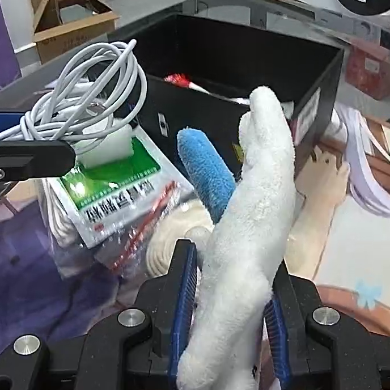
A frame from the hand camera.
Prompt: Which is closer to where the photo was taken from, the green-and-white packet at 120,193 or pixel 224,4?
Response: green-and-white packet at 120,193

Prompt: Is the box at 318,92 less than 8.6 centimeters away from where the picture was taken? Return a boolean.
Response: false

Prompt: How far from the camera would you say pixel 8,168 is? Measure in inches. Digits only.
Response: 5.6

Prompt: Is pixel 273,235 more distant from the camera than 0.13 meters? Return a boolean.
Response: false

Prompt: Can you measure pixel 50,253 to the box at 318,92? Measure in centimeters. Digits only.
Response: 21.0

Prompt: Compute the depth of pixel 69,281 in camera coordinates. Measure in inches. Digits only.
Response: 8.2

